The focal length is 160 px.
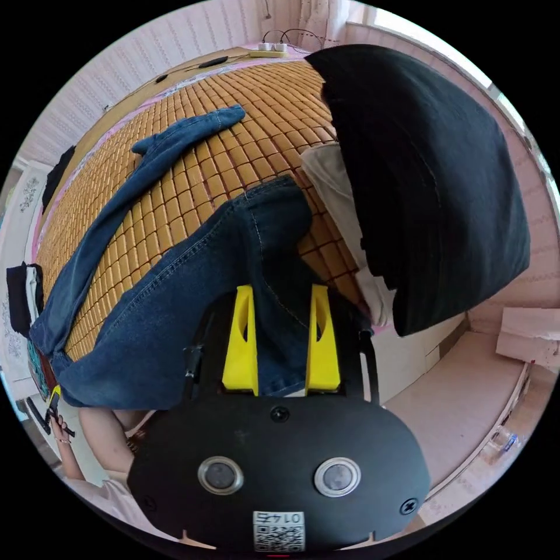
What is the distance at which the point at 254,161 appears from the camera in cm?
17.2

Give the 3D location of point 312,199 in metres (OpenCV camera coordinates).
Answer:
(0.035, -0.099, 0.168)

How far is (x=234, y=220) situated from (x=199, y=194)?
0.244ft

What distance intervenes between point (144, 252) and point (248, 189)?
157 mm

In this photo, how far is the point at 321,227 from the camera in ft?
0.547

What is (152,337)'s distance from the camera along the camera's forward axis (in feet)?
0.529

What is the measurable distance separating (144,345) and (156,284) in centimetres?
8.4

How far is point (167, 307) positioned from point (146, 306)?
3.6cm

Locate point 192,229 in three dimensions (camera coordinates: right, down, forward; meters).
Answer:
(-0.104, -0.067, 0.169)

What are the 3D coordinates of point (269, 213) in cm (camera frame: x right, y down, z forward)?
(-1.2, -7.3, 15.4)

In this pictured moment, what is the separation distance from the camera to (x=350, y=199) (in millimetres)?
148

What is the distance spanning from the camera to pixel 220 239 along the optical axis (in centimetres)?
15.9

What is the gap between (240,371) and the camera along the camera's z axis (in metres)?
0.064

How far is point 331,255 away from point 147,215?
24.8cm

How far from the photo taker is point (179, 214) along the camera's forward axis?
0.558ft

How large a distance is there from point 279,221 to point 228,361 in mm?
134

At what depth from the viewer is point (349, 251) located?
0.166 meters

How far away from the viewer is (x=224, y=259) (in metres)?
0.160
